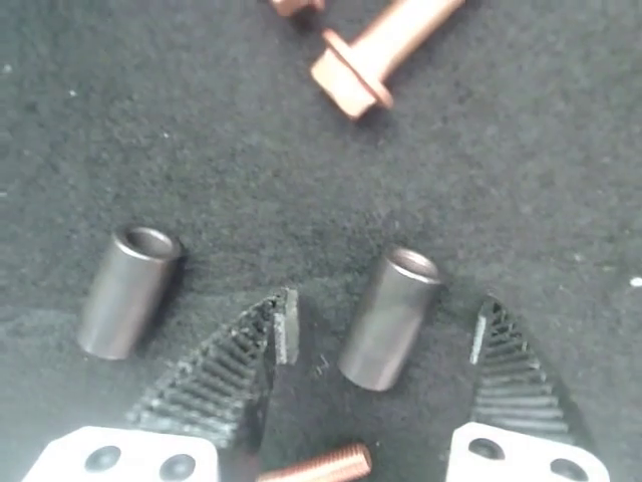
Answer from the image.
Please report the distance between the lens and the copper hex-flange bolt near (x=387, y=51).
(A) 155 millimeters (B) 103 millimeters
B
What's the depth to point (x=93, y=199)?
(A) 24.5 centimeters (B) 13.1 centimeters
B
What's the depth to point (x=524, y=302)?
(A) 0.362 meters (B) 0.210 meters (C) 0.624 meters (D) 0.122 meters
D
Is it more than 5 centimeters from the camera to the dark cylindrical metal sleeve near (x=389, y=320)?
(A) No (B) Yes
B
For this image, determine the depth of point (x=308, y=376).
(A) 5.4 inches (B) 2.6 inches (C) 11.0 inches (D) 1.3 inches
A
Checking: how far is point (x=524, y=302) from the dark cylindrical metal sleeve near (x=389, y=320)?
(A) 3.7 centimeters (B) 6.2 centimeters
A
